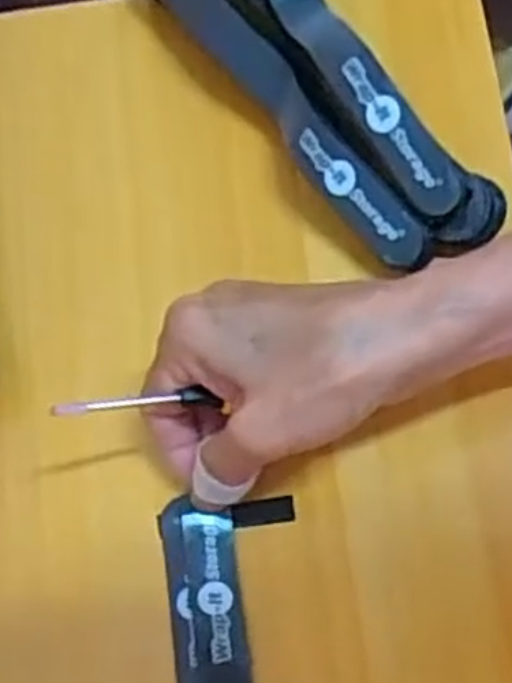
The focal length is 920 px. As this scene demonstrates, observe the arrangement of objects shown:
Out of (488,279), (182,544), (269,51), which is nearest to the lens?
(488,279)

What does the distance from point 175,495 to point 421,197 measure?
0.501 feet

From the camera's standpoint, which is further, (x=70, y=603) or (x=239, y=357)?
(x=70, y=603)

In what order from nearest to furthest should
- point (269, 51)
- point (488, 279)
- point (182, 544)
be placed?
point (488, 279), point (182, 544), point (269, 51)

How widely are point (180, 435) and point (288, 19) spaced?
0.176 m

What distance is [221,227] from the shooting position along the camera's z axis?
0.444 metres

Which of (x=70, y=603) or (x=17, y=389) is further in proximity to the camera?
(x=17, y=389)

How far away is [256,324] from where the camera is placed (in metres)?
0.314

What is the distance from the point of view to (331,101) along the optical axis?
0.380 meters

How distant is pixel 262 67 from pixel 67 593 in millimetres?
233

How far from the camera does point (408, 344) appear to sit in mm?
297

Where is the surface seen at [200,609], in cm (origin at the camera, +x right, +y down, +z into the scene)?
(-2.2, 10.2, 34.4)

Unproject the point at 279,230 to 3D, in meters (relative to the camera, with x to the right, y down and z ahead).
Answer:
(0.011, -0.048, 0.432)

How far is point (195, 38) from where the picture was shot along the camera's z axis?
438 millimetres

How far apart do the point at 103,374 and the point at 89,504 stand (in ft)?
0.208

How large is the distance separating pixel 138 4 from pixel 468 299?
9.52 inches

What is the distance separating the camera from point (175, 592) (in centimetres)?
35.2

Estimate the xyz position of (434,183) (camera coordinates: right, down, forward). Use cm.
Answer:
(7.0, -6.0, 36.8)

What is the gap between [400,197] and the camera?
14.74 inches

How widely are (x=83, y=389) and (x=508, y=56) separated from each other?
2.442 ft

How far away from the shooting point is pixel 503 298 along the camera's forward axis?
30.0cm

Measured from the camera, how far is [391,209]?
0.377 metres

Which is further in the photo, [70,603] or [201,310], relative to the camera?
[70,603]
